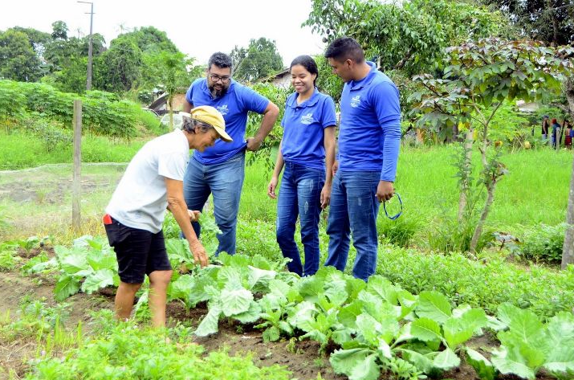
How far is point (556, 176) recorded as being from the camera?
11504mm

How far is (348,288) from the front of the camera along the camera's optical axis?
373 centimetres

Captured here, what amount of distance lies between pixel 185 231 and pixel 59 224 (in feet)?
12.3

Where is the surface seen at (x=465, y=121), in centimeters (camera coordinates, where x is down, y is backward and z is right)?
(-70, -581, 183)

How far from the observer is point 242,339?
10.9 feet

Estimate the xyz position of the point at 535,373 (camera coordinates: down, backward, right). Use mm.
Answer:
(909, -2818, 1232)

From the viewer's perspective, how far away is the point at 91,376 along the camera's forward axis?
2290mm

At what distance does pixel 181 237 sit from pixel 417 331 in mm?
2637

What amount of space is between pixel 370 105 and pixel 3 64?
48.2 m

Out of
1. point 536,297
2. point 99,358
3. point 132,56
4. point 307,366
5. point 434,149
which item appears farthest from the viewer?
point 132,56

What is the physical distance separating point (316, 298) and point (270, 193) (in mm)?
1778

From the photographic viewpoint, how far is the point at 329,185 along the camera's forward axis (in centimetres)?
465

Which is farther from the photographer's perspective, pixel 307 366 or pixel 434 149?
pixel 434 149

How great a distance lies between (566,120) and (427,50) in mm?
19396

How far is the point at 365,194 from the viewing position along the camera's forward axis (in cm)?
418

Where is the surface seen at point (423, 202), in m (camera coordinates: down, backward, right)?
(0.20, -9.56, 2.31)

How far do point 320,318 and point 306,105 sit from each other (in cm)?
207

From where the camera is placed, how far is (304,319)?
10.5 feet

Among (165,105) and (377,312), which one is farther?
(165,105)

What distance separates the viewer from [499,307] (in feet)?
10.4

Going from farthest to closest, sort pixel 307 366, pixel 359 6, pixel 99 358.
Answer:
pixel 359 6 > pixel 307 366 > pixel 99 358

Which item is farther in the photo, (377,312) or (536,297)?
(536,297)

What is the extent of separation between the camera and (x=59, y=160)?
1570cm
